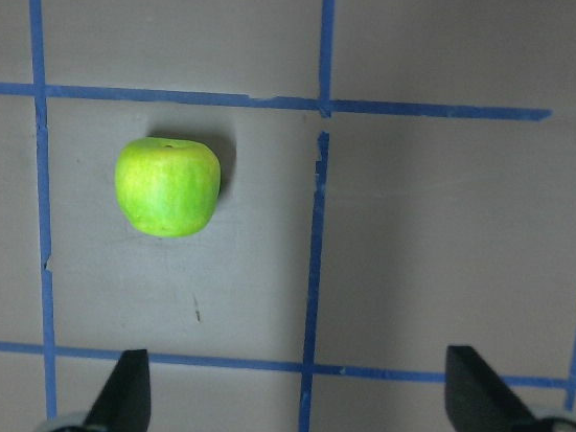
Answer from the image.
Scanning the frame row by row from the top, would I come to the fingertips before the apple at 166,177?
no
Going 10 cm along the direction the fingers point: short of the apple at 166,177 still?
yes
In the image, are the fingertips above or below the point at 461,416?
above
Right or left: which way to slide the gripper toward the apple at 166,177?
left
